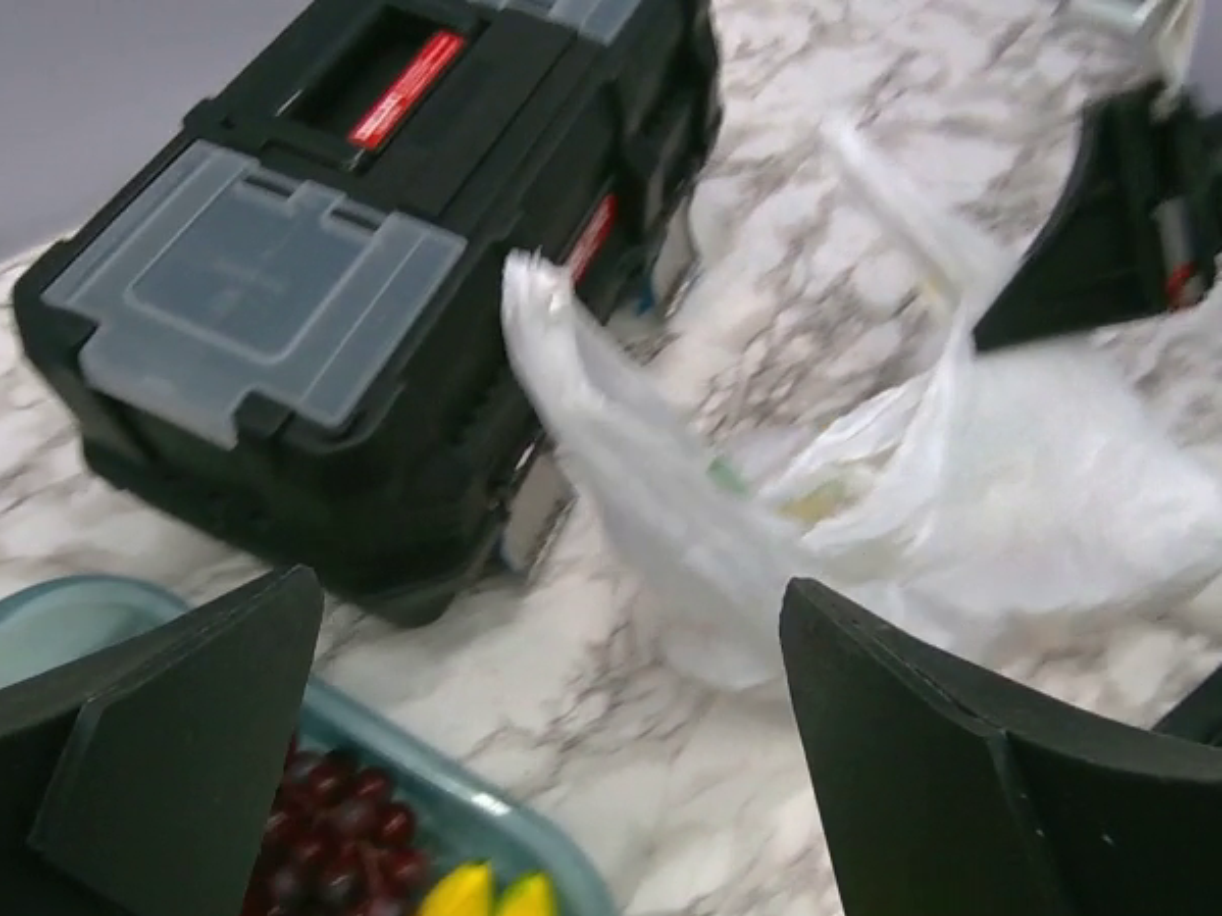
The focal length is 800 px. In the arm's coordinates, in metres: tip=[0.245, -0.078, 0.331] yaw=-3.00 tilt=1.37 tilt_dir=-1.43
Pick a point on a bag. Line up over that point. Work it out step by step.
Bag: pixel (998, 500)
Spot straight below the gripper: (557, 814)
Gap right in the image ≈ 0.211 m
Gap up in the image ≈ 0.126 m
Image right, in the arm's axes = (cos(yaw), sin(yaw)) = (cos(-3.00), sin(-3.00)) = (-0.990, -0.141)
Image up, in the arm's axes = (-sin(yaw), cos(yaw)) = (0.141, -0.990)
Move = gap right · image right + gap up · image up = 0.211 · (-0.990, -0.141) + 0.126 · (0.141, -0.990) = (-0.191, -0.154) m
New position = tip + move = (0.245, -0.078) + (-0.191, -0.154) = (0.054, -0.232) m
Length of the move = √((-0.191)² + (-0.154)²) = 0.245 m
Already lined up (within 0.02 m)? 0.245 ≥ 0.02, so no
